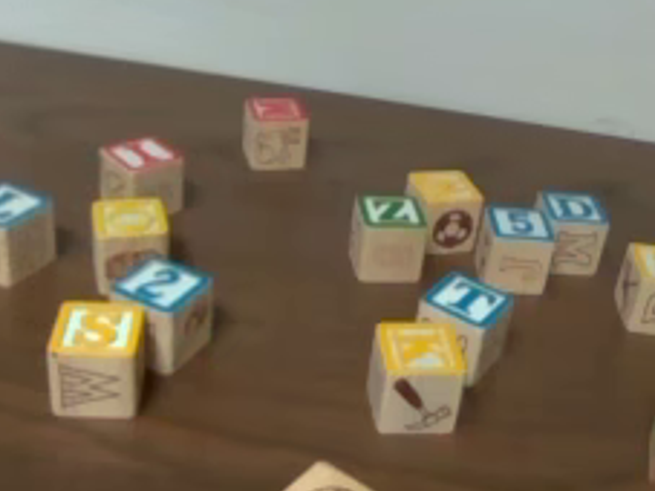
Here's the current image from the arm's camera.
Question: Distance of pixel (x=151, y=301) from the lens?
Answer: 0.356m

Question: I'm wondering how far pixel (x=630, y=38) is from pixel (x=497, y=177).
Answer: 0.135m

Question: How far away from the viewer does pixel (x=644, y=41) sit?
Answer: 0.577m

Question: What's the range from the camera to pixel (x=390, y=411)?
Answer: 0.345m

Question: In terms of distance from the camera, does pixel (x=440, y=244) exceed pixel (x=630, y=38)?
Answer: No

